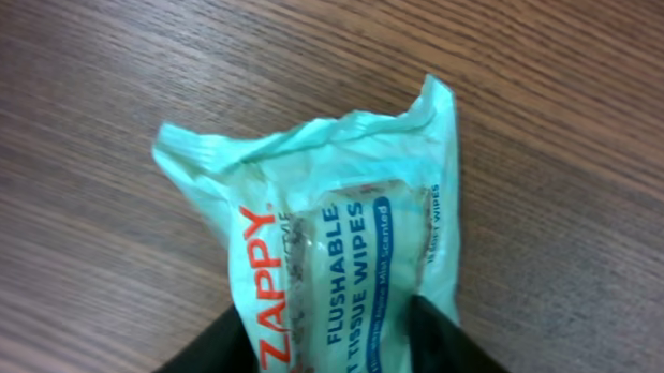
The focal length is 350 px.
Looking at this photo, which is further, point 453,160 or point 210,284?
point 210,284

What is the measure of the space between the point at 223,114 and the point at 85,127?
0.159 feet

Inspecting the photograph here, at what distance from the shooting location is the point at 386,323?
8.6 cm

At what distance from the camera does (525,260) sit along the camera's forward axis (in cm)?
12.0

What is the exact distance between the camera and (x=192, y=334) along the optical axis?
0.408 feet

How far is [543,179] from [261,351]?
0.345 feet

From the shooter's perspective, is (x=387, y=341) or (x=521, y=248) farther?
(x=521, y=248)

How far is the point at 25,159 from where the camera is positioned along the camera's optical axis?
12.0cm

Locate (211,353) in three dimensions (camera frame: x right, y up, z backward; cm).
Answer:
(-2.2, -3.0, -6.3)

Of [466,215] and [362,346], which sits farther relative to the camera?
[466,215]

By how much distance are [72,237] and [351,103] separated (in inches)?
4.28

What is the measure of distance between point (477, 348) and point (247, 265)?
0.157 ft

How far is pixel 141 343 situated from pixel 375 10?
0.143 meters

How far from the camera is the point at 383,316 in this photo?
0.281 ft

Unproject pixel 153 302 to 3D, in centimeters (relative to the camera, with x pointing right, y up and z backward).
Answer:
(-6.3, -4.1, -12.4)

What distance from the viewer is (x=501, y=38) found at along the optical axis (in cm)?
11.5

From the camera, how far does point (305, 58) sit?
0.117 meters

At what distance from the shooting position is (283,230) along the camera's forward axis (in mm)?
73

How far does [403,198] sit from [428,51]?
0.060m

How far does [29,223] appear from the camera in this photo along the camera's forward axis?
12.2cm

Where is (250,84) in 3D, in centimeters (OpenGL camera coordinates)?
(-2.8, 3.5, -11.8)
